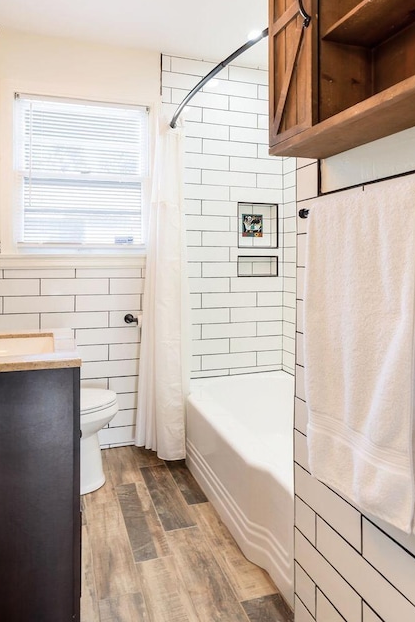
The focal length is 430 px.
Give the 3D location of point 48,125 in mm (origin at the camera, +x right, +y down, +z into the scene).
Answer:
(-999, -1168, 2529)

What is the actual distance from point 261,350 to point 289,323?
0.90 ft

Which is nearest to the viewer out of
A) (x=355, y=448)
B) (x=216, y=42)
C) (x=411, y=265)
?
(x=411, y=265)

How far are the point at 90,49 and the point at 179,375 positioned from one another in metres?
2.12

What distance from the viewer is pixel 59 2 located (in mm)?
2087

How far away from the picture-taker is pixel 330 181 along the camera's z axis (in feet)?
4.14

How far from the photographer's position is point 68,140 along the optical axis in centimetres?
258

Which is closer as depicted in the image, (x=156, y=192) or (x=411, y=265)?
(x=411, y=265)

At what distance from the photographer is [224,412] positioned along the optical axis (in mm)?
2483

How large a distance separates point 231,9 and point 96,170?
1228 millimetres

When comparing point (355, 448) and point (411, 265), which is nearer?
point (411, 265)

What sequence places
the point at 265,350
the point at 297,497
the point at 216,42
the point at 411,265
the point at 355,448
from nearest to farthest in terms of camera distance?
the point at 411,265
the point at 355,448
the point at 297,497
the point at 216,42
the point at 265,350

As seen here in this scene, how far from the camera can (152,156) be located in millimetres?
2730

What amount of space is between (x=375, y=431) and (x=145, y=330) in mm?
1875

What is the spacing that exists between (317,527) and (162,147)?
6.83 ft

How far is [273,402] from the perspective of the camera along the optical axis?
2932mm

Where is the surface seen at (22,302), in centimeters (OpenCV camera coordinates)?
(-113, -6, 259)

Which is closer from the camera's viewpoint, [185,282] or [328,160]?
[328,160]

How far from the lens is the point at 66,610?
140 centimetres

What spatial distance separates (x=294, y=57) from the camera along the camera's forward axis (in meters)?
1.10

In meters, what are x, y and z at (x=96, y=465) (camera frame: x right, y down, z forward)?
(-0.60, 0.82, 2.40)

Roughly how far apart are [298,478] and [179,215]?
162cm

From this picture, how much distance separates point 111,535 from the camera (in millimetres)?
2027
